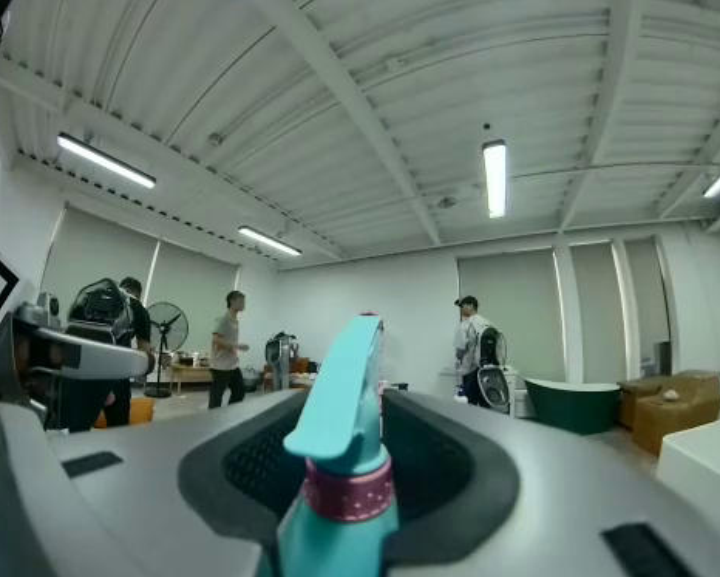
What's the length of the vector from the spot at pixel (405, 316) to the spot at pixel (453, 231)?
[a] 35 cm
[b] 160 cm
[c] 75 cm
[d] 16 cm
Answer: [b]
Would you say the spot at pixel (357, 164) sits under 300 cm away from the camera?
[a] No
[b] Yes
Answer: [b]
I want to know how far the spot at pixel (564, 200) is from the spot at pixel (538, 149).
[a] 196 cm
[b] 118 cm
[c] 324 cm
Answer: [b]
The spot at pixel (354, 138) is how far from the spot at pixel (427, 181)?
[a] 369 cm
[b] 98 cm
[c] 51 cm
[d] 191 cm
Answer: [b]
